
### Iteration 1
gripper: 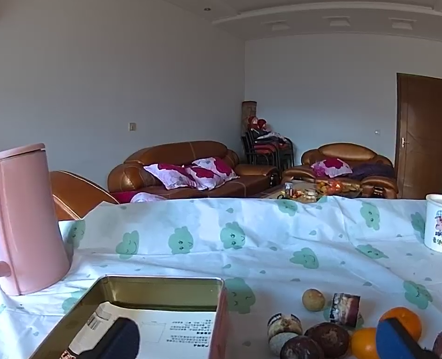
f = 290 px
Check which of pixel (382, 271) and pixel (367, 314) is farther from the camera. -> pixel (382, 271)

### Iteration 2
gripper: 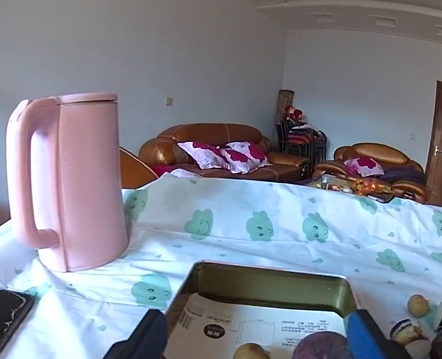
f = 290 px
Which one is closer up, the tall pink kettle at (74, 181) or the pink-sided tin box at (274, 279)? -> pink-sided tin box

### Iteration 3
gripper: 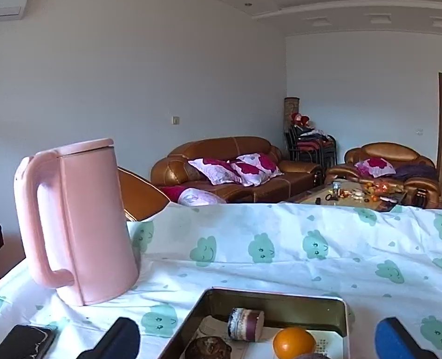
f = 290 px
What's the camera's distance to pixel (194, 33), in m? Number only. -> 3.14
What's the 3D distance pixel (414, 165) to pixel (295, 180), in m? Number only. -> 1.71
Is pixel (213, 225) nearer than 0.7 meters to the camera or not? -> Yep
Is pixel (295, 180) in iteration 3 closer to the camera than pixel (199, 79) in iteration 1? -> Yep
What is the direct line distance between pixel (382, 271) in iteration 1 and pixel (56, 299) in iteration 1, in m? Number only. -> 0.46
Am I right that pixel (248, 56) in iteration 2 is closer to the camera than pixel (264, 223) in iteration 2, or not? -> Nope
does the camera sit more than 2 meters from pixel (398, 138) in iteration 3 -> Yep
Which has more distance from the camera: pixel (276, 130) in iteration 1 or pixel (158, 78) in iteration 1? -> pixel (276, 130) in iteration 1
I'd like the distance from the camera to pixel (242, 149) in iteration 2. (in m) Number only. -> 3.21
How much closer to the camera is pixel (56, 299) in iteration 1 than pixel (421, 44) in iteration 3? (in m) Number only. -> 2.99
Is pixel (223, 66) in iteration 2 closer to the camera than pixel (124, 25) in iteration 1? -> Nope
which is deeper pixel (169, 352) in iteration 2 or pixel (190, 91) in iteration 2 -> pixel (190, 91) in iteration 2
